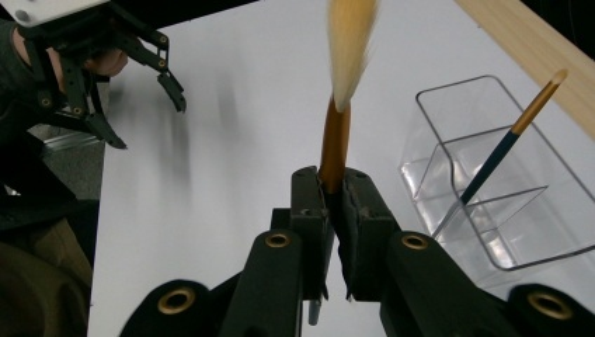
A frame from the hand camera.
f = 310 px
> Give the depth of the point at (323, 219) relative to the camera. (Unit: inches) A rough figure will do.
The camera is 3in from the point at (323, 219).
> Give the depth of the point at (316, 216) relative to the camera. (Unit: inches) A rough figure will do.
It's roughly 3in from the lens.
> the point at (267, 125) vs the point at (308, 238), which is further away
The point at (267, 125) is further away.
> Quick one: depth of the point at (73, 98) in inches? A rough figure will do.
Around 10in.
